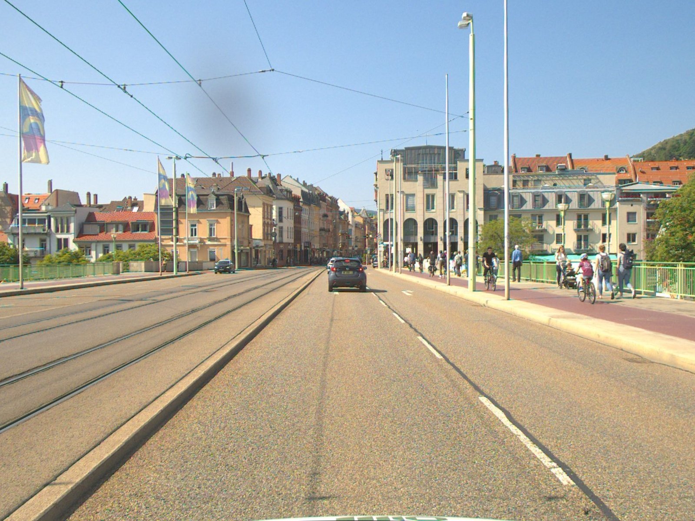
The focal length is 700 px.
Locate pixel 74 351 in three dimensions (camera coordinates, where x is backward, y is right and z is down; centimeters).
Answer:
(-1097, -426, 134)

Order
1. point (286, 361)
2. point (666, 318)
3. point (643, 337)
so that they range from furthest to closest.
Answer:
point (666, 318) > point (643, 337) > point (286, 361)

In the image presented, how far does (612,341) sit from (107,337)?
9138 millimetres

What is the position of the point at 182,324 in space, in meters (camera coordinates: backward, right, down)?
(-15.06, -3.54, 1.31)

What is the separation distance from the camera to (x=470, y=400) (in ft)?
25.0

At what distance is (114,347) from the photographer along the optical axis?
11320 millimetres

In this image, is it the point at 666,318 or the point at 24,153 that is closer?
the point at 666,318

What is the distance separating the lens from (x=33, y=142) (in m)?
34.4

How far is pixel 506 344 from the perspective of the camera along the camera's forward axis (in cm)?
1242

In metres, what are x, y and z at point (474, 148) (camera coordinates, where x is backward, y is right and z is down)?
(-28.54, 5.17, -4.36)

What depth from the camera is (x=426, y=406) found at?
23.6ft

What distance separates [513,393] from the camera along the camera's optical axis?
786 centimetres

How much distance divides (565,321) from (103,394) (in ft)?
34.9

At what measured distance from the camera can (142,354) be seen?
10.6 metres

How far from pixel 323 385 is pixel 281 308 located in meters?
11.6

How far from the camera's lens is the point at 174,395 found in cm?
723

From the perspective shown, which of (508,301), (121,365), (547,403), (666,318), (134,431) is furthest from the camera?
(508,301)

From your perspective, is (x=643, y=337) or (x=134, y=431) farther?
(x=643, y=337)

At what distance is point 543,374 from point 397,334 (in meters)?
4.94

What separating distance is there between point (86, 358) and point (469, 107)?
2152 cm

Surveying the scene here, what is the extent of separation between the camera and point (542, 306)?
19.0 meters

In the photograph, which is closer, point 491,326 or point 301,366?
point 301,366

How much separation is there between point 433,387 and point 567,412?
177 cm
